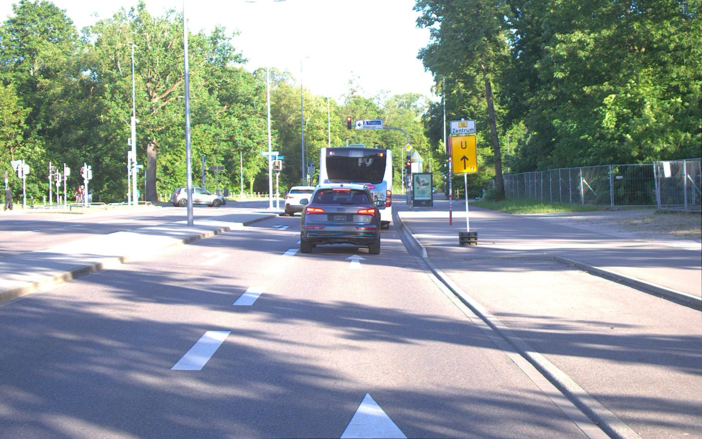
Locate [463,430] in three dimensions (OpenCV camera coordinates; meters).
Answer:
(0.75, 1.41, 8.23)

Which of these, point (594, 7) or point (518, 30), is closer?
point (594, 7)

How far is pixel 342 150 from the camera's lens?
4282cm

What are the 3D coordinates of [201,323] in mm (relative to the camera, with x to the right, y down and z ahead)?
(-1691, 1244, 14415)

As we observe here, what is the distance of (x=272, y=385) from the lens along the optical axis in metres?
9.97

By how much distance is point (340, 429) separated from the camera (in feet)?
27.2

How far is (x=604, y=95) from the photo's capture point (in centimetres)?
6232

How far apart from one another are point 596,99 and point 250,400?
53940 mm

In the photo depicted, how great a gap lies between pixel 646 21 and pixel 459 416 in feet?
177

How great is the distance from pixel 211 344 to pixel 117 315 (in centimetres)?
307

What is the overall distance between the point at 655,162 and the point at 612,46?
7283 mm

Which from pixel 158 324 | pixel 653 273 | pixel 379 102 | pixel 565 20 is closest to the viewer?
pixel 158 324

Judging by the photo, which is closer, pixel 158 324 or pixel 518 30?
pixel 158 324

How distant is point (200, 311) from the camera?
15.8 meters

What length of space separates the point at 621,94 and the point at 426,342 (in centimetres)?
4894

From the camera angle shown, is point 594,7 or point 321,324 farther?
point 594,7

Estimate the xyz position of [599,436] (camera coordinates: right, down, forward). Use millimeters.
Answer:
(1628, 1422, 8115)

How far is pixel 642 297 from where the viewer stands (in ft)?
54.5

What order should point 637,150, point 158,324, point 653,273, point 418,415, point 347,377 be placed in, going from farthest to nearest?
point 637,150 > point 653,273 > point 158,324 > point 347,377 > point 418,415

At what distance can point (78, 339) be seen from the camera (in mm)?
12655

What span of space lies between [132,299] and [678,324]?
295 inches

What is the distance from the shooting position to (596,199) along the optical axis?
2281 inches

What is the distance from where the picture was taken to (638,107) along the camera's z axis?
57991mm
